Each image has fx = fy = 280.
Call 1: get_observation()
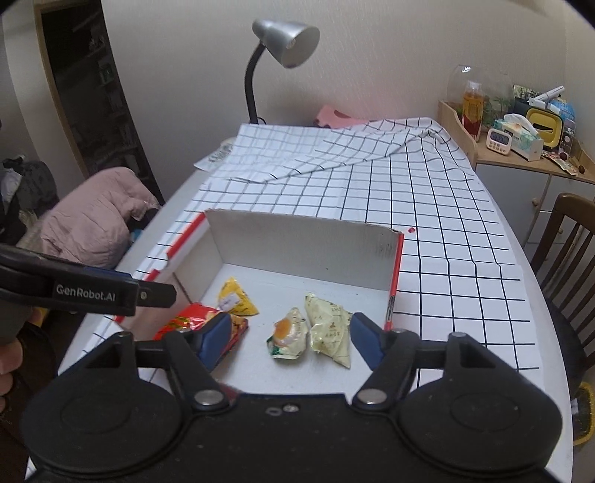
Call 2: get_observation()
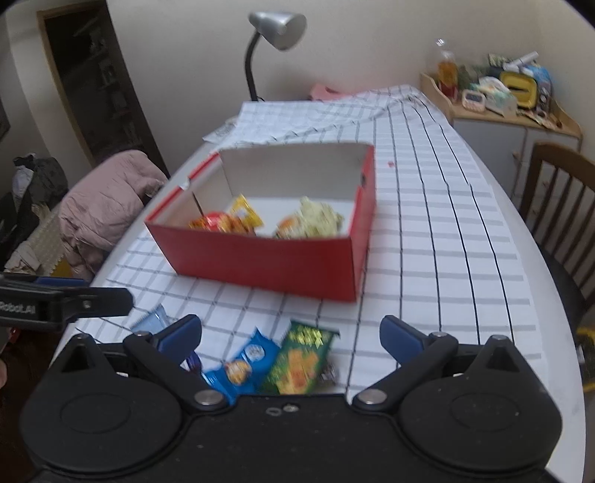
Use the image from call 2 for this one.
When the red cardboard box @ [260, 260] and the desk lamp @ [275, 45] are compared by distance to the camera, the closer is the red cardboard box.
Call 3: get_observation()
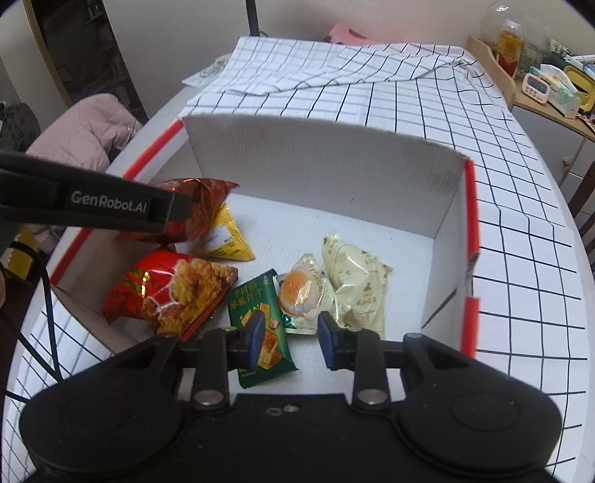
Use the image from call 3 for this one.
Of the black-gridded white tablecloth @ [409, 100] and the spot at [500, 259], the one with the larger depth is the black-gridded white tablecloth @ [409, 100].
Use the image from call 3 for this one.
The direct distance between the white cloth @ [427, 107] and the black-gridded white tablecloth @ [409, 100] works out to 38 mm.
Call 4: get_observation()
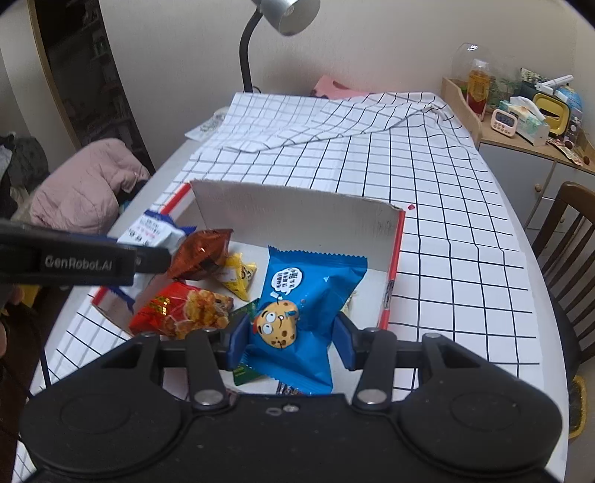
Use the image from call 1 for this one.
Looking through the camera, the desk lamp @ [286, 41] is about 512 mm away.
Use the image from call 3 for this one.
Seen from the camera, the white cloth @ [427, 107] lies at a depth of 409 mm.
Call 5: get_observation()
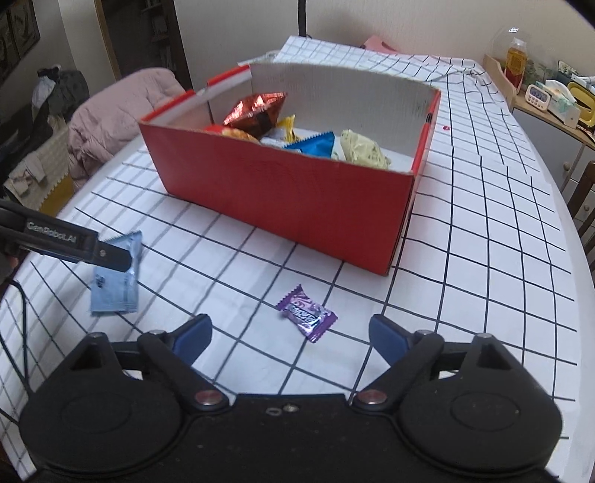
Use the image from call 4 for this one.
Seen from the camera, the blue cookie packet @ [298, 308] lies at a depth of 128 mm.
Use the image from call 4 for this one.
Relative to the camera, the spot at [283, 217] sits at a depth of 343 mm.
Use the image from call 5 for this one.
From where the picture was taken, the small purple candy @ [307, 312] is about 206 mm away.
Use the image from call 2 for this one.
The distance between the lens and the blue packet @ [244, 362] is 250 mm.
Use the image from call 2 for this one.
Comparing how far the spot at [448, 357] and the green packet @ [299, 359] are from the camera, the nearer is the spot at [448, 357].
